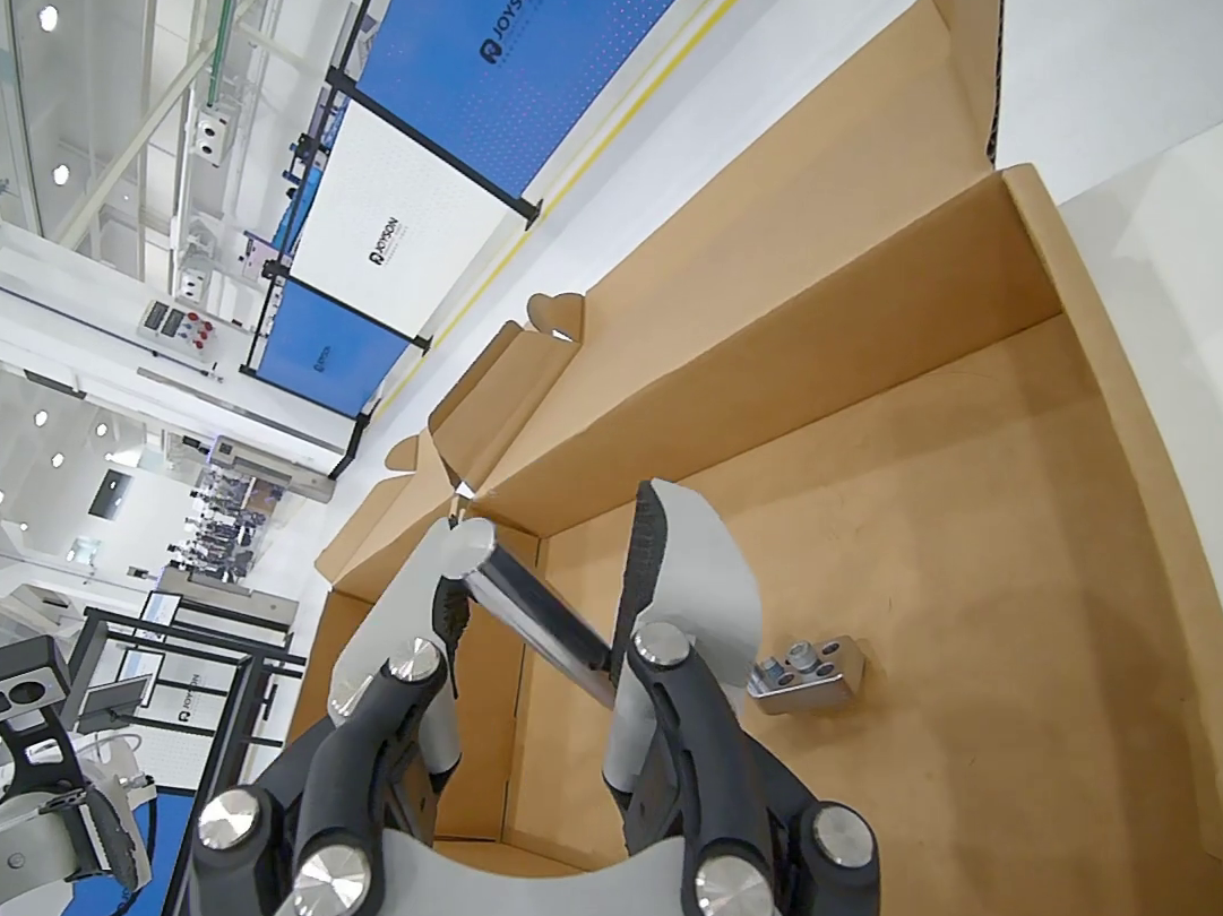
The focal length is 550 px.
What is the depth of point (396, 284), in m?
3.29
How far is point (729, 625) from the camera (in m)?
0.09
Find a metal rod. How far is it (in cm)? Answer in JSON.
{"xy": [536, 616], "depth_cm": 11.3}
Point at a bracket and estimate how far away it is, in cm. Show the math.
Pixel: (808, 673)
Endpoints: (803, 641), (811, 710)
Apparent size = √((811 - 803)² + (710 - 641)²) = 69 px
True size ≈ 2.5 cm
Depth = focal length × true size / apparent size = 550 × 2.5 / 69 = 19.9 cm
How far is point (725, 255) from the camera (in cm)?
27.9
